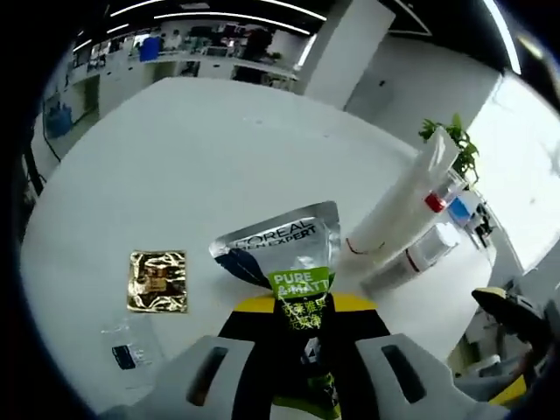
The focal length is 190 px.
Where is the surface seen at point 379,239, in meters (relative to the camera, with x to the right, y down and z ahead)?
(0.085, 0.025, 0.182)

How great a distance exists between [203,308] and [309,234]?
11.5 cm

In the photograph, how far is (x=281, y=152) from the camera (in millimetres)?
347

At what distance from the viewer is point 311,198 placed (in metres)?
0.29

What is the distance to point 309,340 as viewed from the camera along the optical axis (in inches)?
3.53

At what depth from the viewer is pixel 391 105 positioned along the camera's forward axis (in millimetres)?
2180

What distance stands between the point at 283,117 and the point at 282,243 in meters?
0.48

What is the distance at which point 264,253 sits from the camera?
0.14 metres

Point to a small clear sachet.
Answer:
[128,352]

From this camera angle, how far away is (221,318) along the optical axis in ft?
0.44

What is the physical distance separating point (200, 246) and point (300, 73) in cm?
301.4

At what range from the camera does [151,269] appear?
0.428 feet

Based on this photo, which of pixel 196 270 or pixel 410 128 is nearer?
pixel 196 270

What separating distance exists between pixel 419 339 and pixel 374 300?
107 mm

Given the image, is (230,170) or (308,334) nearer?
(308,334)

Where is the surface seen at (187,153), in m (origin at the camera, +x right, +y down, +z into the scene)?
(-0.181, -0.102, 0.250)

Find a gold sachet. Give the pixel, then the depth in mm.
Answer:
(158,282), 127 mm

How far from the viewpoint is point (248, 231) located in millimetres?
146

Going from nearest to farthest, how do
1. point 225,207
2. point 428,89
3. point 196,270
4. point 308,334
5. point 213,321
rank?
point 308,334, point 213,321, point 196,270, point 225,207, point 428,89
